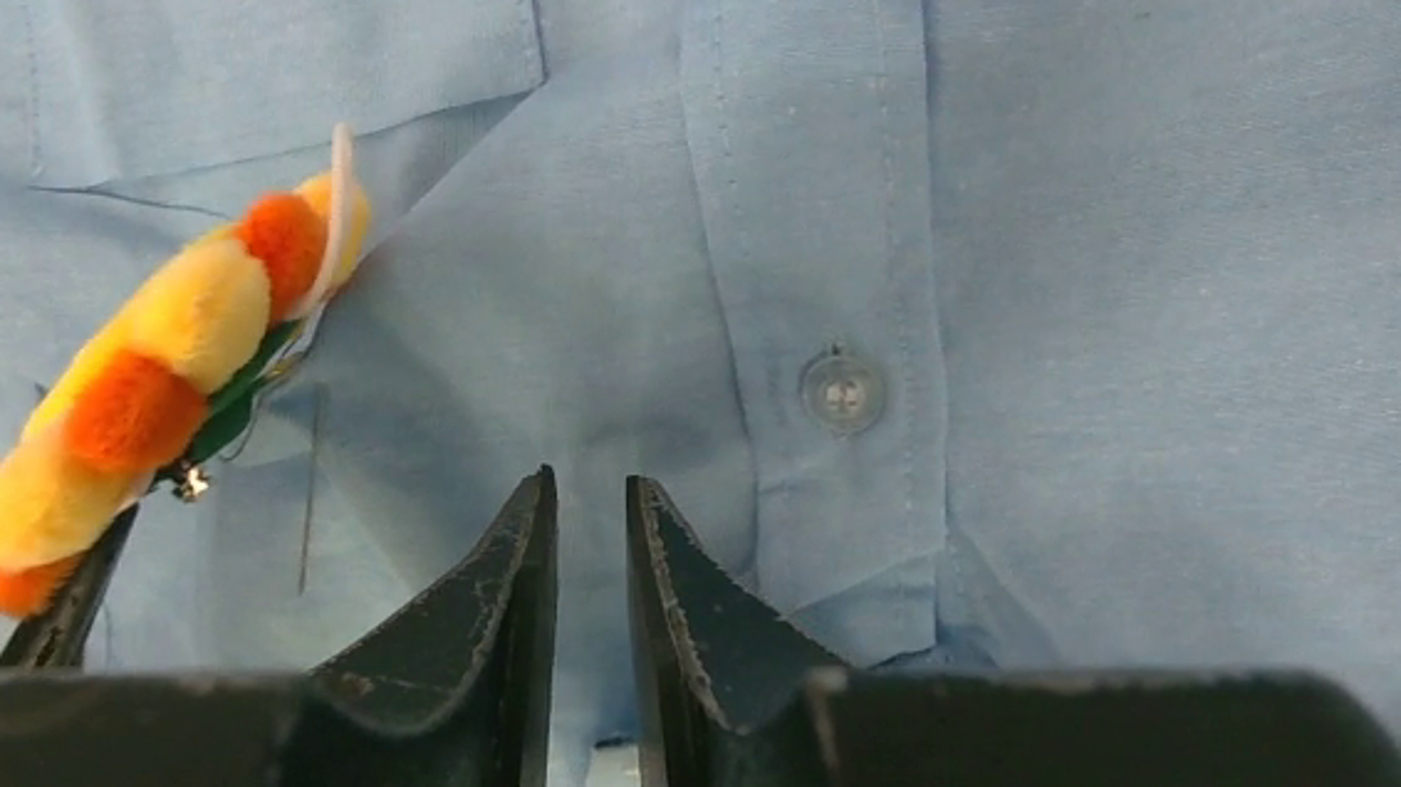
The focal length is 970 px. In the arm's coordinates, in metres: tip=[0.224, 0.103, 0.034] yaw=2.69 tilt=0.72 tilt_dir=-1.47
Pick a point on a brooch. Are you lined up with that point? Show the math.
Brooch: pixel (167, 384)
Spot straight below the gripper: (614, 476)
Error right in the image ≈ -0.027 m
Error up in the image ≈ 0.029 m
Image right, in the arm's axes = (cos(yaw), sin(yaw)) = (cos(2.69), sin(2.69)) = (-0.900, 0.436)
Image up, in the arm's axes = (-sin(yaw), cos(yaw)) = (-0.436, -0.900)
Move = error right × image right + error up × image up = -0.027 × (-0.900, 0.436) + 0.029 × (-0.436, -0.900) = (0.012, -0.038) m
Goal = tip + move = (0.224, 0.103) + (0.012, -0.038) = (0.236, 0.065) m
Length of the move = √(0.012² + (-0.038)²) = 0.040 m
Lined up (within 0.02 m)? 0.040 ≥ 0.02, so no
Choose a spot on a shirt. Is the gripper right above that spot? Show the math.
Shirt: pixel (1055, 139)
Spot straight below the gripper: (614, 476)
Error right in the image ≈ 0.059 m
Error up in the image ≈ 0.054 m
Image right, in the arm's axes = (cos(yaw), sin(yaw)) = (cos(2.69), sin(2.69)) = (-0.900, 0.436)
Image up, in the arm's axes = (-sin(yaw), cos(yaw)) = (-0.436, -0.900)
Move = error right × image right + error up × image up = 0.059 × (-0.900, 0.436) + 0.054 × (-0.436, -0.900) = (-0.077, -0.023) m
Goal = tip + move = (0.224, 0.103) + (-0.077, -0.023) = (0.147, 0.080) m
Length of the move = √((-0.077)² + (-0.023)²) = 0.080 m
Lined up (within 0.02 m)? 0.080 ≥ 0.02, so no
